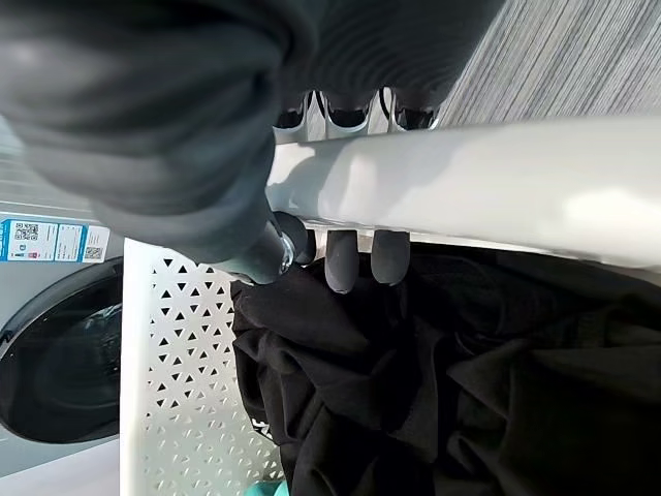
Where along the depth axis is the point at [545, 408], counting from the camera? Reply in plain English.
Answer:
The point at [545, 408] is at a depth of 0.119 metres.
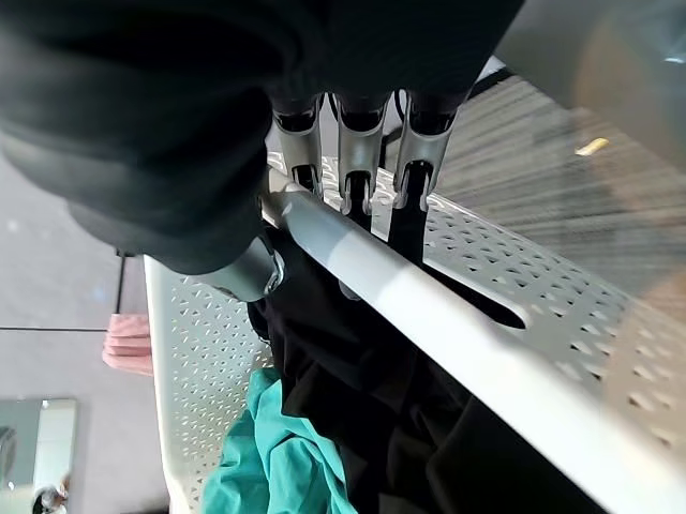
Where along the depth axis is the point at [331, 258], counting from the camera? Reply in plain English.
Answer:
The point at [331, 258] is at a depth of 0.093 metres.
